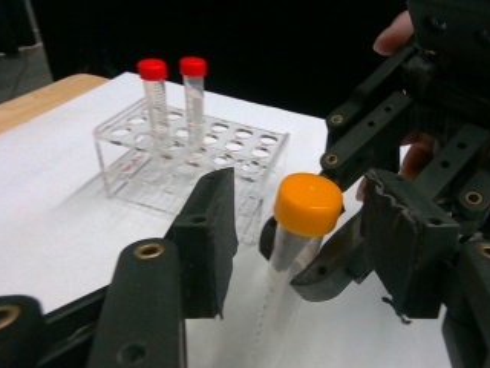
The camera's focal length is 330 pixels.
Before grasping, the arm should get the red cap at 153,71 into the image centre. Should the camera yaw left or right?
left

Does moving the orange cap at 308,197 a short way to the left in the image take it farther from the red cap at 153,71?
no

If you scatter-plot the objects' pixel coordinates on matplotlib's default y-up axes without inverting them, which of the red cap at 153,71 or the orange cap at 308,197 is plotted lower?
the red cap

